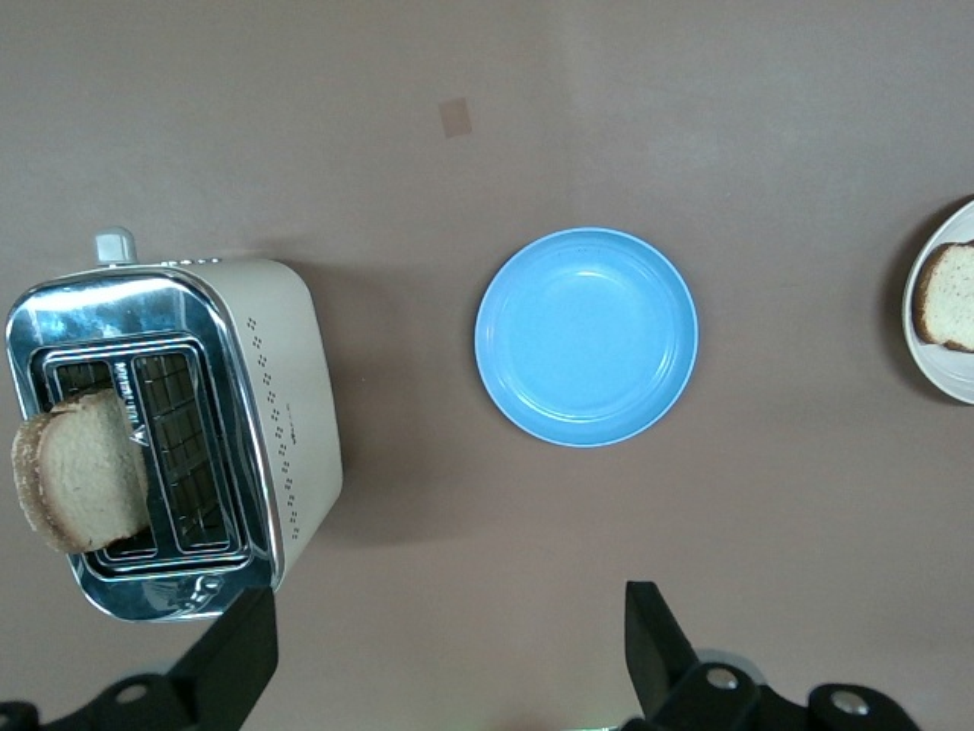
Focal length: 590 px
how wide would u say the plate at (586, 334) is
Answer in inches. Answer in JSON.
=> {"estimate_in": 7.8}
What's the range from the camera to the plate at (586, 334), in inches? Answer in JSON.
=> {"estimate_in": 21.3}
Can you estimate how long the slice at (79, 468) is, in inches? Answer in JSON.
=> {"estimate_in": 3.8}
